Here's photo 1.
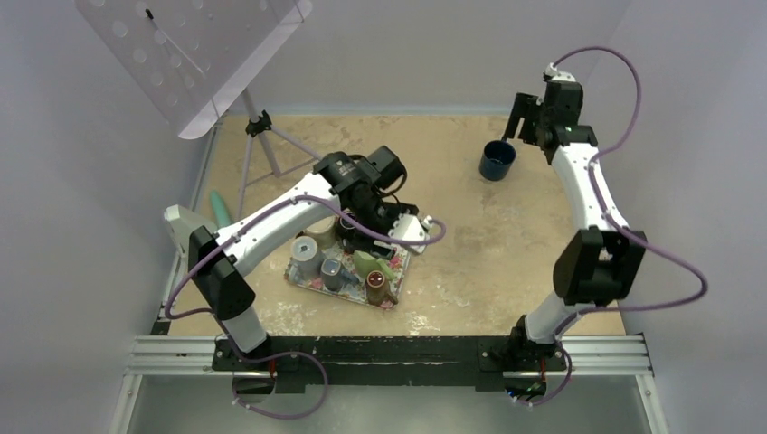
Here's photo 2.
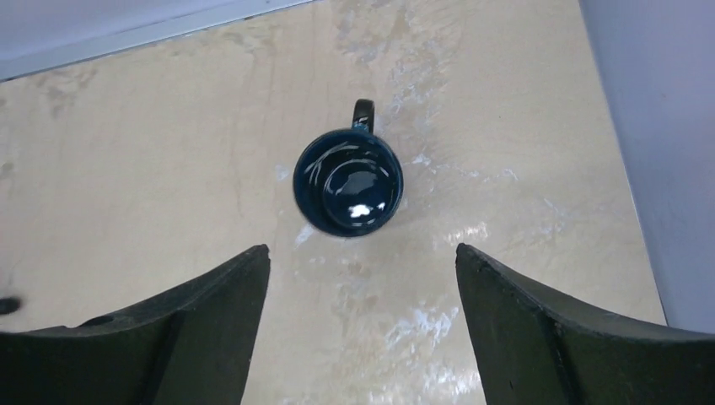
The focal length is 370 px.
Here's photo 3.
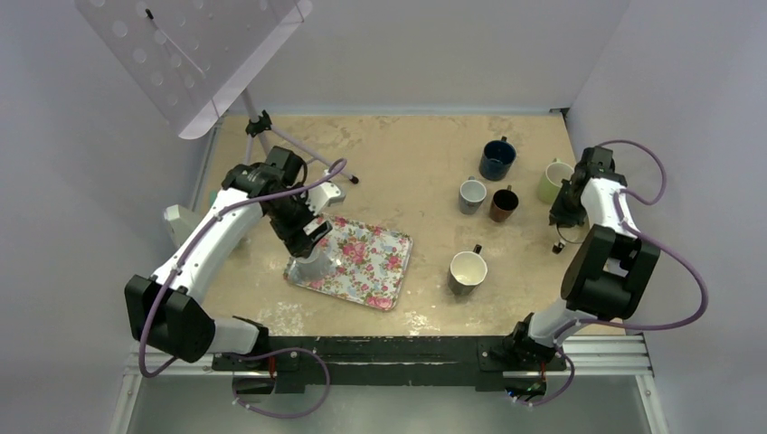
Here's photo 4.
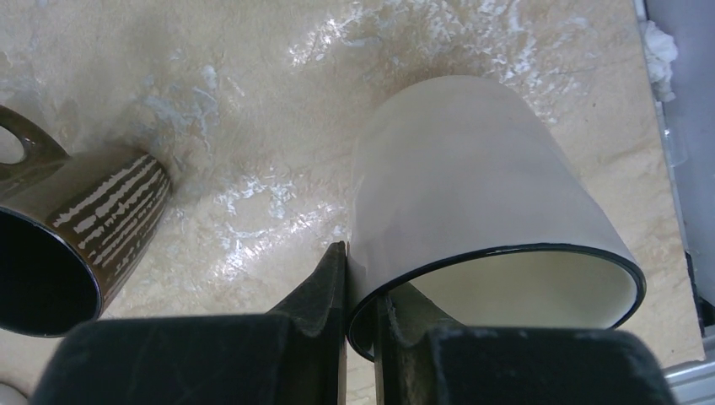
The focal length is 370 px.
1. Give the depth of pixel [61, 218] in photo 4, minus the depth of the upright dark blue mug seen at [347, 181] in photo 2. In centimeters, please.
-24.3
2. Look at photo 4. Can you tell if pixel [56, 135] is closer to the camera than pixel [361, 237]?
No
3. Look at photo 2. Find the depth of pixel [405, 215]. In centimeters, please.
37.1
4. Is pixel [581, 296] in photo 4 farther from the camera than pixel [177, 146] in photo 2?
No
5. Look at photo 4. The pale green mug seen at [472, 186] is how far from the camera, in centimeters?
9.8
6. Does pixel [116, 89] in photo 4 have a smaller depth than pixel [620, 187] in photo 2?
Yes
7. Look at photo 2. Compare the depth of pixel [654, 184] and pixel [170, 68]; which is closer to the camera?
pixel [654, 184]
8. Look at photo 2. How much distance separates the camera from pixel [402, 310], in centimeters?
36.4
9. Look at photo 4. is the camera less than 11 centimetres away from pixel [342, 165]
No
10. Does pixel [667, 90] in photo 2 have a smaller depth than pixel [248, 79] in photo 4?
No
